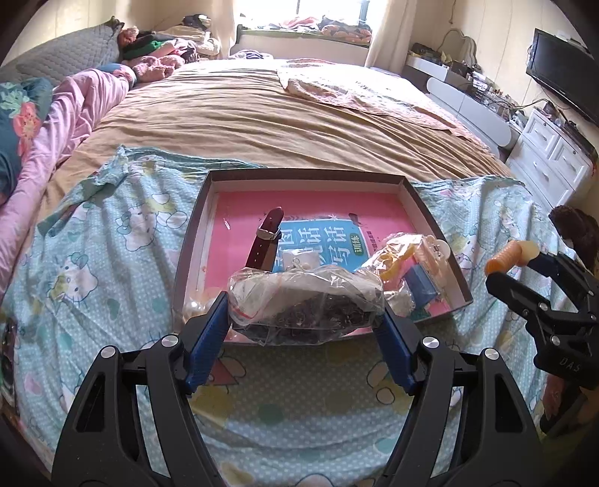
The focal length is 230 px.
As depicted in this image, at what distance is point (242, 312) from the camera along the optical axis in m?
0.09

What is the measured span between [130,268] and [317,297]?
246 mm

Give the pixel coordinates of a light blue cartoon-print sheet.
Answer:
(94, 262)

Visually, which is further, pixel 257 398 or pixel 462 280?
pixel 462 280

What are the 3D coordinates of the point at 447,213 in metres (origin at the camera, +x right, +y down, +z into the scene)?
(0.246, -0.042, 0.325)

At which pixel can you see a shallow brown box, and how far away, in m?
[307, 174], 0.320 m

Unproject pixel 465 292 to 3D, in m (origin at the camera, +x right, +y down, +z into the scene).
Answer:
(0.190, 0.061, 0.210)

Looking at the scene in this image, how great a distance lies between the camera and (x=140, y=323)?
18.3cm

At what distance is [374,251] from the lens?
0.27 m

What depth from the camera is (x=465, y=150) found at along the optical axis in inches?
21.34

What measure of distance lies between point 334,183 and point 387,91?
0.89 meters

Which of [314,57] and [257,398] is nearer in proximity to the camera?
[257,398]

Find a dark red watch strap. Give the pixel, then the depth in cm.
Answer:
(262,243), 18.6 cm

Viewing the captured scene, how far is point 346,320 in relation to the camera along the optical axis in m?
0.09

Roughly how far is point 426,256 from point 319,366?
17.0 cm

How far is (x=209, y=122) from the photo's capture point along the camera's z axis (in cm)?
47.4

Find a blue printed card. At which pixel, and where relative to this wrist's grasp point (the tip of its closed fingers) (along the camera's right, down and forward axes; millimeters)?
[318, 240], offset (23, -33, 143)

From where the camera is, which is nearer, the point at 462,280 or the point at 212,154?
the point at 462,280

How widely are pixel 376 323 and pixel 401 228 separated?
247 mm

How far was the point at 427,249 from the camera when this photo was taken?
0.24 m

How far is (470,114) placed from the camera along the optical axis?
122.0 cm

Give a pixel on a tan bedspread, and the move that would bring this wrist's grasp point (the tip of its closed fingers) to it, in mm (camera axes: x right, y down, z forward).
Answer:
[281, 124], offset (-41, -299, 354)

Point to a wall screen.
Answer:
[562,75]
